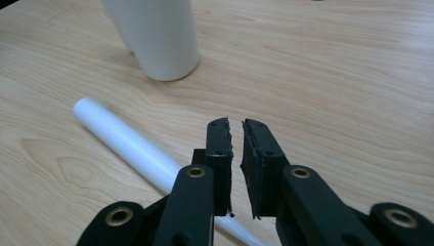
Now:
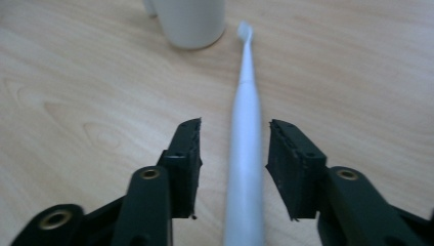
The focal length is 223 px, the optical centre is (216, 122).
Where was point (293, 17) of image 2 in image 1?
[263, 47]
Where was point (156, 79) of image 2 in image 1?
[132, 111]
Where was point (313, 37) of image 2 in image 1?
[282, 63]
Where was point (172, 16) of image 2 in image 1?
[145, 52]
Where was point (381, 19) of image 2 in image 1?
[343, 44]
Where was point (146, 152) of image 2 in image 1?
[119, 183]
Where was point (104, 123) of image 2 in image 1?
[79, 156]
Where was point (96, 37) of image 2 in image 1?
[78, 75]
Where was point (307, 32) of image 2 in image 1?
[276, 59]
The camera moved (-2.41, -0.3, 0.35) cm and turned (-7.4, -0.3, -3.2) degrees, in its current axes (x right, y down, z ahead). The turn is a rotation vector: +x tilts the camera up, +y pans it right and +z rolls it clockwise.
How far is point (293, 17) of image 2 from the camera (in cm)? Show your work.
Same point in image 1: (263, 47)
Lens distortion: small
Corrected for the turn = (263, 47) rotated by (7.4, 0.3, 3.2) degrees = (272, 16)
Parallax in x = 272 − 293 = -21 px
Pixels from centre = 272 − 216 = 56 px
Depth = (focal length × move right − pixels from centre × move ahead) / parallax = (223 × (-2.41) − 56 × 0.35) / (-21) = (-537.43 − 19.6) / (-21) = -557.03 / (-21) = 26.5 cm
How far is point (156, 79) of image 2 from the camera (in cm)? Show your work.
Same point in image 1: (132, 111)
Lens distortion: small
Corrected for the turn = (132, 111) rotated by (7.4, 0.3, 3.2) degrees = (134, 77)
Parallax in x = 134 − 156 = -22 px
Pixels from centre = 134 − 216 = -82 px
Depth = (focal length × move right − pixels from centre × move ahead) / parallax = (223 × (-2.41) − (-82) × 0.35) / (-22) = (-537.43 − (-28.7)) / (-22) = -508.73 / (-22) = 23.1 cm
